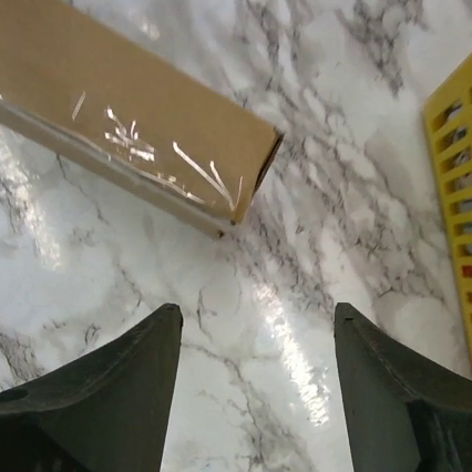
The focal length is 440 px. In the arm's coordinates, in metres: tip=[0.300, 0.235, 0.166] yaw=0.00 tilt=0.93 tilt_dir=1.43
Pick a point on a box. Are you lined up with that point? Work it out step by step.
Box: pixel (13, 53)
Spot straight below the gripper: (224, 295)
Offset right in the image ≈ -0.094 m
Offset up in the image ≈ 0.105 m
Image right, in the arm's axes = (cos(yaw), sin(yaw)) = (cos(0.00), sin(0.00)) = (1.000, 0.000)
Image up, in the arm's axes = (-sin(yaw), cos(yaw)) = (0.000, 1.000)
Move = offset right × image right + offset up × image up = -0.094 × (1.000, 0.000) + 0.105 × (0.000, 1.000) = (-0.094, 0.105) m
New position = tip + move = (0.300, 0.235) + (-0.094, 0.105) = (0.206, 0.340) m
Length of the move = √((-0.094)² + 0.105²) = 0.141 m
Lined up (within 0.02 m)? 0.141 ≥ 0.02, so no
